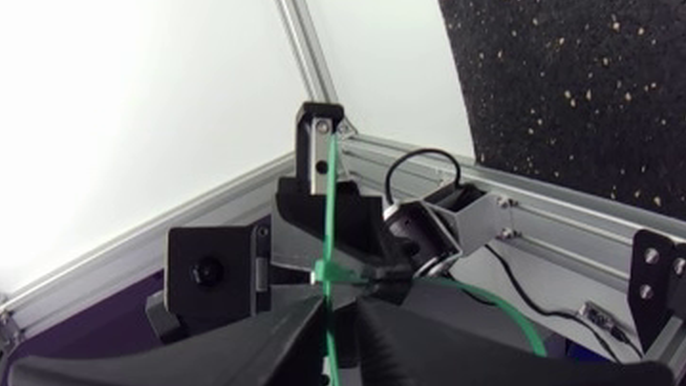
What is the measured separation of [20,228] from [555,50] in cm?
81.1

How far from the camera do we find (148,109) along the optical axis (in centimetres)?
67.2

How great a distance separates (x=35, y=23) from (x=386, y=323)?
0.75 metres

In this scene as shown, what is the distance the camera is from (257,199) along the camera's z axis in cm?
74.8

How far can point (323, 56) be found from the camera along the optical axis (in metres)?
0.74

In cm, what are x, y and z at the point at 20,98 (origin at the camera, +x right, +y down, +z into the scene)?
(-53.0, -15.4, 55.8)

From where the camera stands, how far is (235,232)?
0.682 ft

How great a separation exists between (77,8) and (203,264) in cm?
62.2

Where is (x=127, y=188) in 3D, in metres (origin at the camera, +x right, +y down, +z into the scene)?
(-0.371, -0.008, 0.683)

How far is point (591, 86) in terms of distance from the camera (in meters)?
0.31

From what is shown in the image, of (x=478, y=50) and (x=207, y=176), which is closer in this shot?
(x=478, y=50)

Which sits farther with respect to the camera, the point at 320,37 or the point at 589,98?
the point at 320,37

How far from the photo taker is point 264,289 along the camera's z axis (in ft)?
0.65

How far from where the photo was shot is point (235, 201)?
731 millimetres

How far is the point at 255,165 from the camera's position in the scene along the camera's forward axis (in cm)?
78.5

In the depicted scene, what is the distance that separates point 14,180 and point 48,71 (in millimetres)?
192

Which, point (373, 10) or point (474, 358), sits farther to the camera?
point (373, 10)

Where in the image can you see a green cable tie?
[329, 193]
